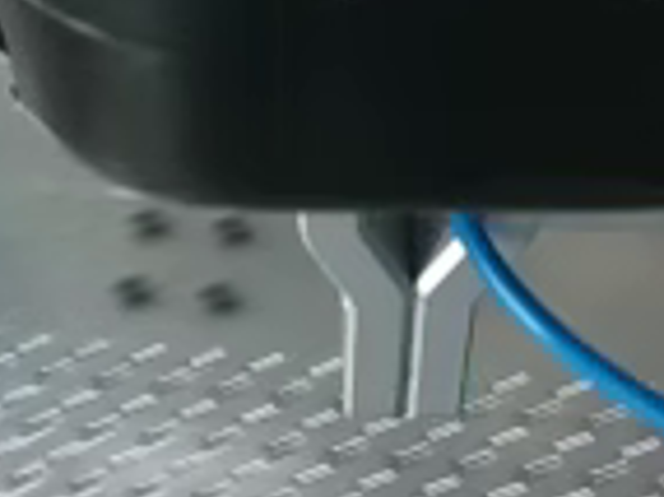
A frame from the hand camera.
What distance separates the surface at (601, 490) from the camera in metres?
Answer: 0.428m
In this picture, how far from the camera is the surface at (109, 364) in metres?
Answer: 0.466m
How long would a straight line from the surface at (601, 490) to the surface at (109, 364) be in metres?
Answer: 0.164m
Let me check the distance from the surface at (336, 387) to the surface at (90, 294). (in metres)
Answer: 0.094m
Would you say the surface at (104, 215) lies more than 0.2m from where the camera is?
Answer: yes
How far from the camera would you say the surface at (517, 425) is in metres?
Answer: 0.446m
